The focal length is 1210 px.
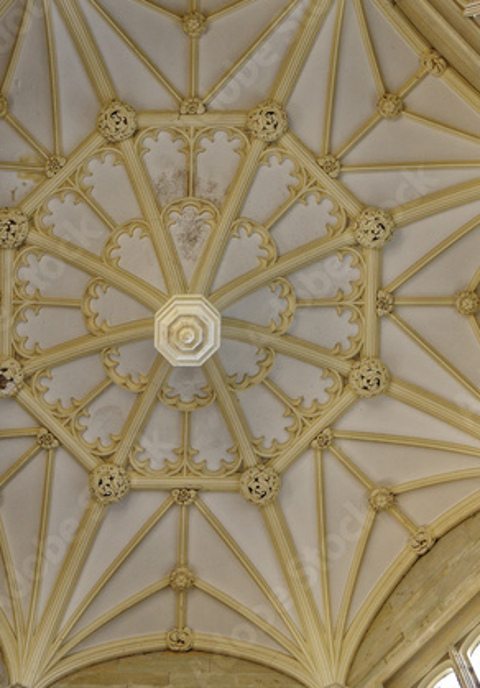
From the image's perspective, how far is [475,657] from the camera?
17793mm

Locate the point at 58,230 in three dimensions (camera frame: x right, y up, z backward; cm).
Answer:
(-335, 209, -2210)

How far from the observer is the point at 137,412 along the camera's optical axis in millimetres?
22693

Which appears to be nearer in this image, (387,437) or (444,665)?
(444,665)

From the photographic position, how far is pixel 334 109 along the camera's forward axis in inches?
827

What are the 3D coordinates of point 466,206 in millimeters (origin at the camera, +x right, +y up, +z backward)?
(3828, 2352, -20756)

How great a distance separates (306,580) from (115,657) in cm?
358

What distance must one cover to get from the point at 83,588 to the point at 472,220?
30.6ft

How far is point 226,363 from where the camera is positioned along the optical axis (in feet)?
75.4

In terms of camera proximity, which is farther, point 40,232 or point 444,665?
point 40,232

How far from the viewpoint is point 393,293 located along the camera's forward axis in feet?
72.5

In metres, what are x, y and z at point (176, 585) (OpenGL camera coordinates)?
(-1.14, -4.32, -21.72)

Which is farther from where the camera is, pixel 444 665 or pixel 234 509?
pixel 234 509

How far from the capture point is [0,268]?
2189 centimetres

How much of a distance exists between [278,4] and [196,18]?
4.55ft

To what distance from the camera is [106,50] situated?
20456 millimetres

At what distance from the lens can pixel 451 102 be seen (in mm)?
19885

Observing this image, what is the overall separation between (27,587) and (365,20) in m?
11.2

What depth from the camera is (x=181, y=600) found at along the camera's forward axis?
2170cm

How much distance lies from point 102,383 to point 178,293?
2230mm

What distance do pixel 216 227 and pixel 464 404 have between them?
5.52 m
